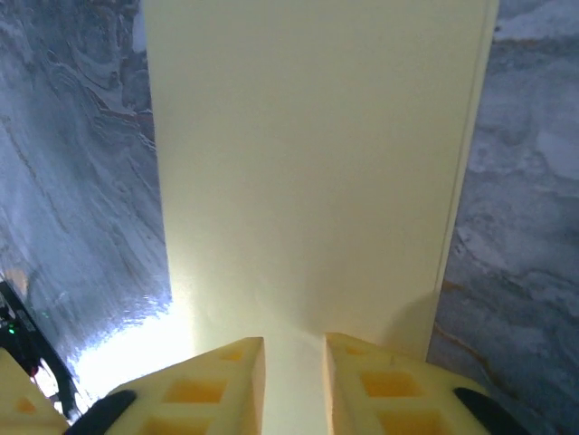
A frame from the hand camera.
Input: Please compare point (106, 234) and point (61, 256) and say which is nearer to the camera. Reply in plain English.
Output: It's point (106, 234).
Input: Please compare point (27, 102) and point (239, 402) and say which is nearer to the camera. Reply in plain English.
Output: It's point (239, 402).
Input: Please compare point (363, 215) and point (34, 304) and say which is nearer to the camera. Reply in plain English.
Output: It's point (363, 215).
